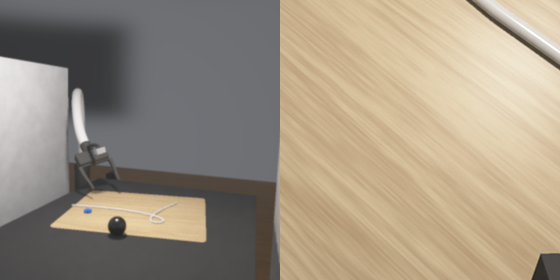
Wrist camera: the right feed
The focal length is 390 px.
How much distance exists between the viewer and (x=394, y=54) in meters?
0.202

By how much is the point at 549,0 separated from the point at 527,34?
0.077 ft

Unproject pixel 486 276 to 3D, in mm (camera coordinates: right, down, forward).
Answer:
(30, 63, 180)

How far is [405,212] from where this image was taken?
19.0 centimetres

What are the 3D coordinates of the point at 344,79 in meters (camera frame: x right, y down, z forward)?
(-0.040, -0.032, 0.205)

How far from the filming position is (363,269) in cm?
18.9

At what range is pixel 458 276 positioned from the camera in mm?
182

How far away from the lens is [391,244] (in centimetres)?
18.9

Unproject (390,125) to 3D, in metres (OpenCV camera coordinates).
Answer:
(-0.015, -0.008, 0.197)

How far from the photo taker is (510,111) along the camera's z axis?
189 mm

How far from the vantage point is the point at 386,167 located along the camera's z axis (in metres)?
0.195

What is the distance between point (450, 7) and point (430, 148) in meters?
0.074

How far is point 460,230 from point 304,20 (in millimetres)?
140

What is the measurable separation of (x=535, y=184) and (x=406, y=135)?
2.57 inches

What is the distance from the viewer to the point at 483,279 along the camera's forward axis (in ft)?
0.592

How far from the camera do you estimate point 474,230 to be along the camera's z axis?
0.184 m
